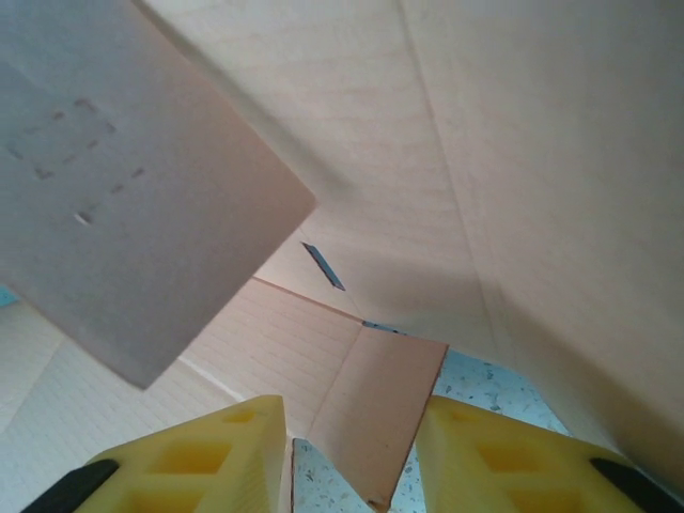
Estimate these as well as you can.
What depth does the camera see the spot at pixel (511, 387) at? 15.5 centimeters
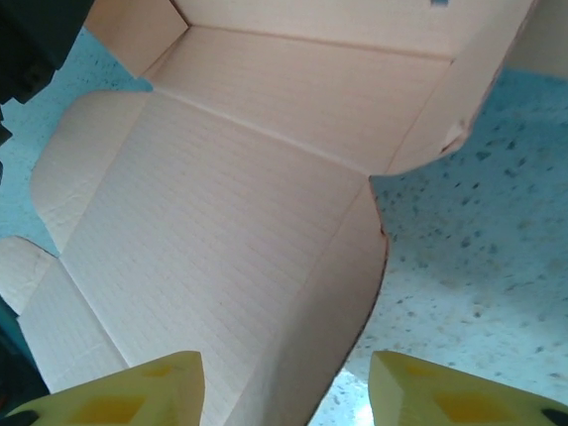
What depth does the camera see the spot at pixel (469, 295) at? 14.9 centimeters
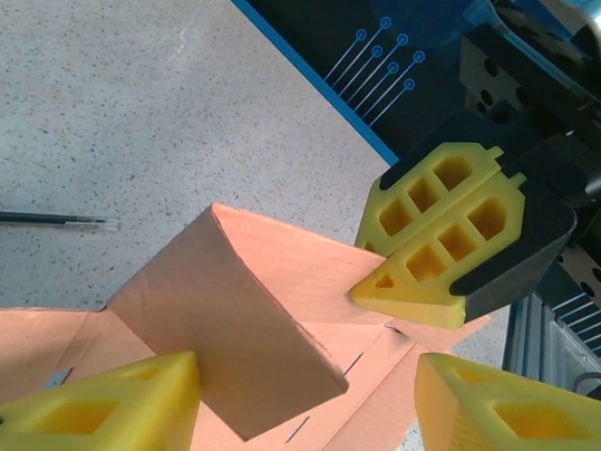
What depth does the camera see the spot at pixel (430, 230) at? 13.6 centimeters
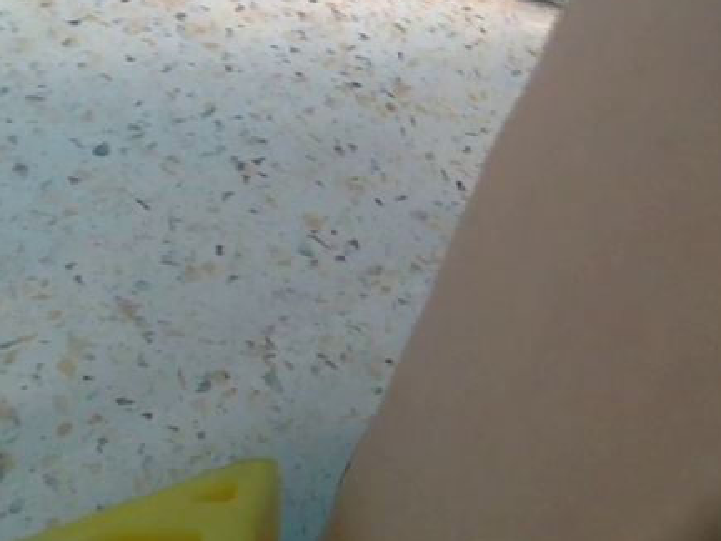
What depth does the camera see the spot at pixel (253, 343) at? 11.8 centimeters
